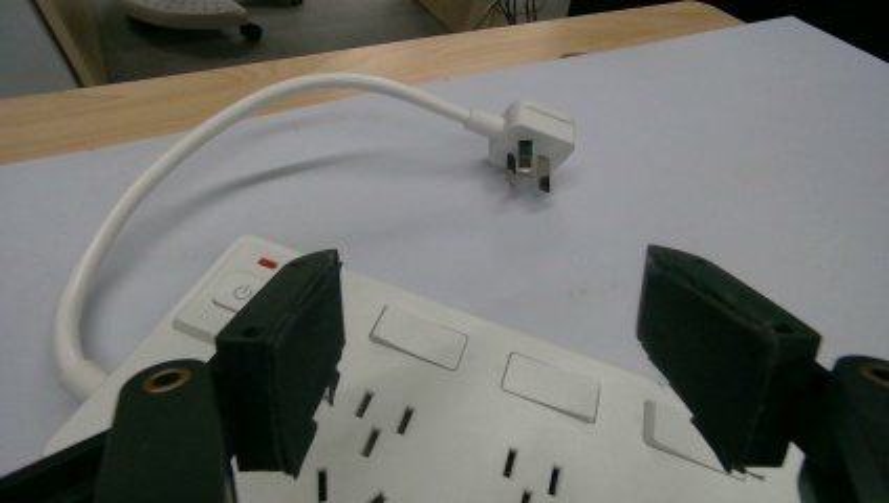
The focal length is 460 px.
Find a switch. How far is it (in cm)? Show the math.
Position in the image: (556, 388)
Endpoints: (505, 372), (597, 402)
Apparent size = √((597 − 505)² + (402 − 372)²) = 97 px
Actual size ≈ 2.9 cm
Depth = focal length × actual size / apparent size = 460 × 2.9 / 97 = 13.8 cm
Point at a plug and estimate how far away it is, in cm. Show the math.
Position in the image: (531, 139)
Endpoints: (503, 167), (539, 105)
Apparent size = √((539 − 503)² + (167 − 105)²) = 72 px
Actual size ≈ 3.3 cm
Depth = focal length × actual size / apparent size = 460 × 3.3 / 72 = 21.1 cm
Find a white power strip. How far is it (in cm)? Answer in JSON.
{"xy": [476, 416], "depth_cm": 13.2}
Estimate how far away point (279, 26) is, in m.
1.648
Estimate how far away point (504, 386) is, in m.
0.139
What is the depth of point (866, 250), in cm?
23.5
